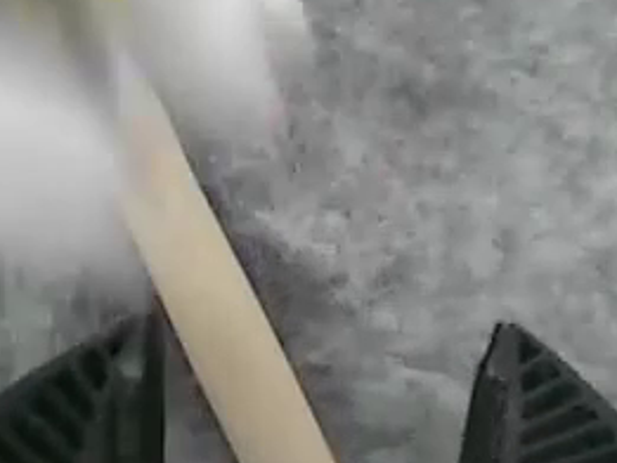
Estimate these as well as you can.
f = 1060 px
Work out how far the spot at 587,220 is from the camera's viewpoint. ~15.0 cm
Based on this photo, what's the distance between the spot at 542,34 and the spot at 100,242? ~6.7 cm
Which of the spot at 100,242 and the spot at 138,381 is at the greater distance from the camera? the spot at 100,242
